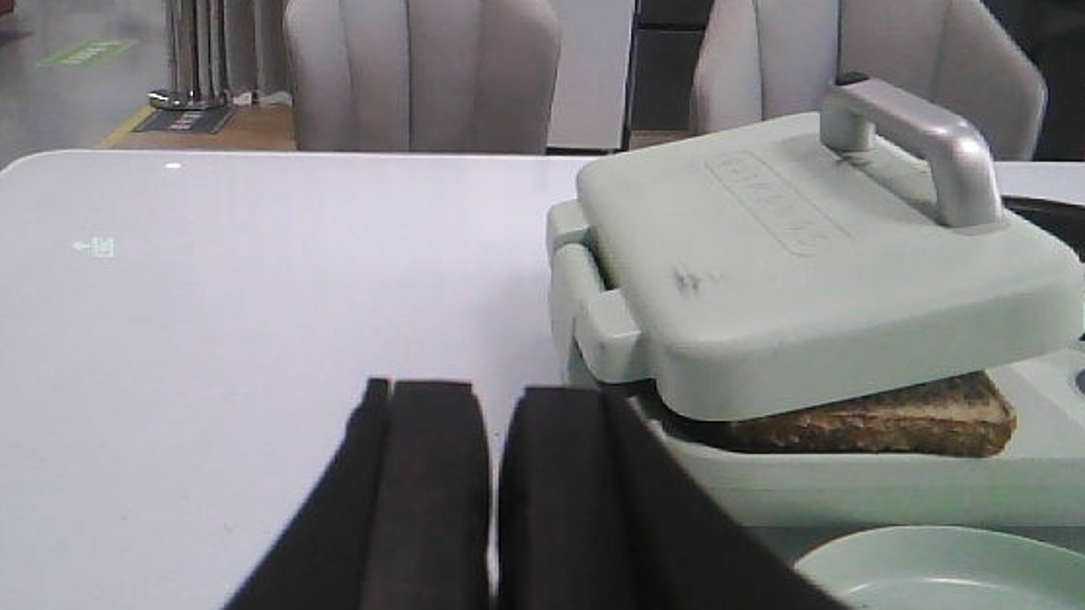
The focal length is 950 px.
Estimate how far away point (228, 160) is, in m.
0.871
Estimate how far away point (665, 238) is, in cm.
44.1
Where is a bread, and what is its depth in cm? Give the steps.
Position in the image: (961, 416)
Endpoints: (750, 452), (1011, 409)
Size in the image = √((1011 − 750)² + (452 − 409)²) = 265 px
True size ≈ 10.0 cm
Distance = focal length × true size / size in the image = 950 × 10.0 / 265 = 35.8 cm
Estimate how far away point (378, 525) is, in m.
0.085
